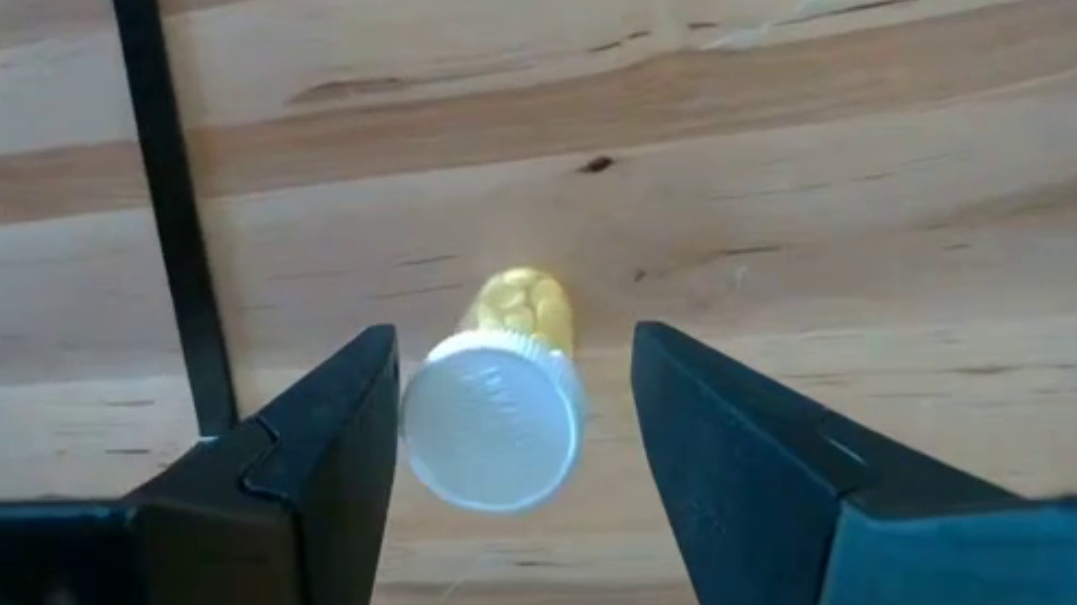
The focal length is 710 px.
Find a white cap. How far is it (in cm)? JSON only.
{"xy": [496, 396], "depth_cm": 10.2}
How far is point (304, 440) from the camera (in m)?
0.068
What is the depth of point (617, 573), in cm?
17.2
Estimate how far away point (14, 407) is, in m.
0.197
